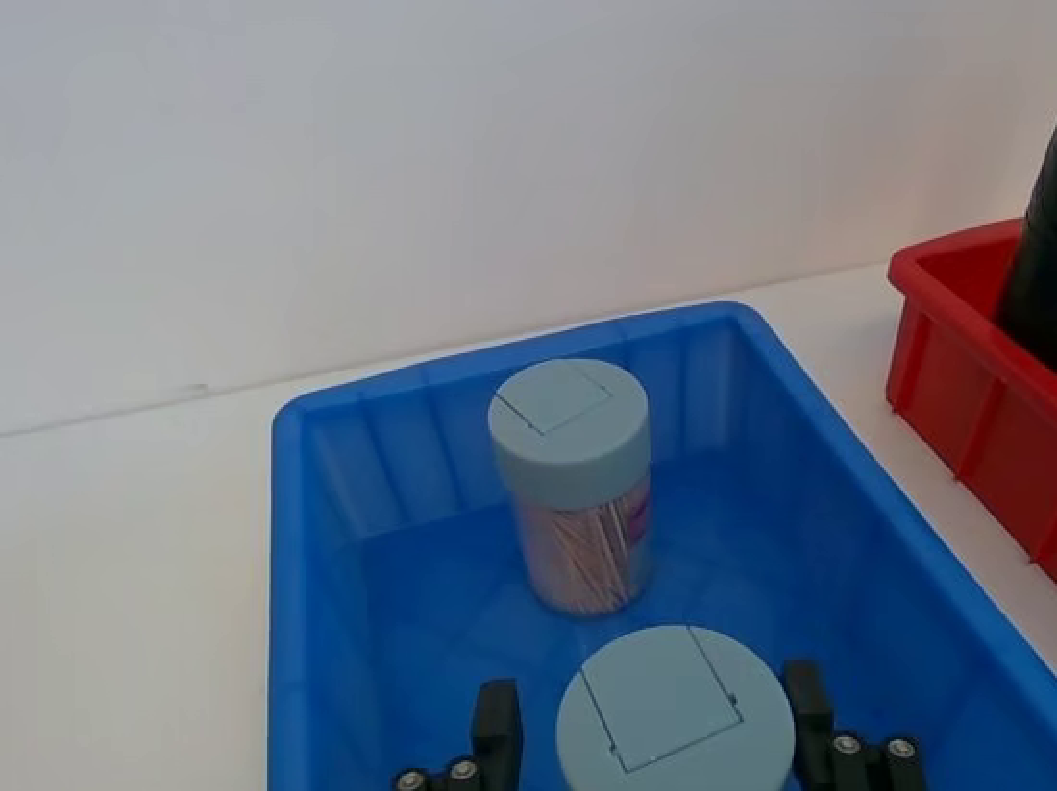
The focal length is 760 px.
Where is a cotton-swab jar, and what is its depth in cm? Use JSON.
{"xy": [569, 417], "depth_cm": 22.0}
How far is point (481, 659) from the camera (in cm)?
25.6
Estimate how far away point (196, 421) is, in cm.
35.4
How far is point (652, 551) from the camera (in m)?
0.27
